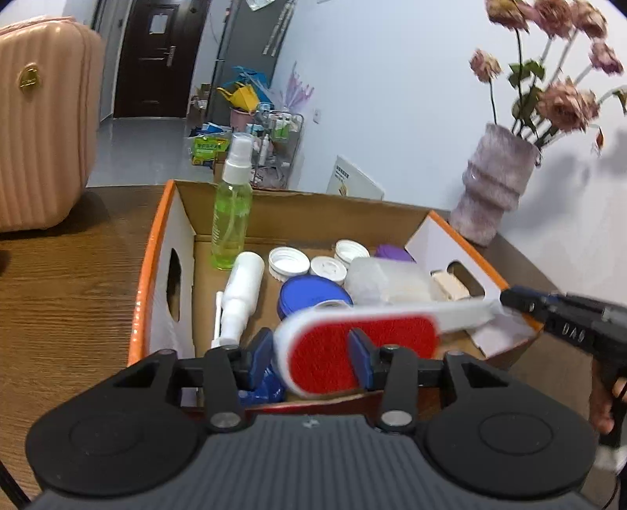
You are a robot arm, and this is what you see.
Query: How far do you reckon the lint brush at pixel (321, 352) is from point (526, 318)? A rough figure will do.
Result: ~0.22 m.
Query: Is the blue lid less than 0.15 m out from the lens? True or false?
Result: False.
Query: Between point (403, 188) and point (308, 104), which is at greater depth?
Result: Point (308, 104).
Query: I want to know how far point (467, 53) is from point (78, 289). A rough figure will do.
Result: ~1.14 m.
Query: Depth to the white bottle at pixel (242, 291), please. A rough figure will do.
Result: ~0.22 m.
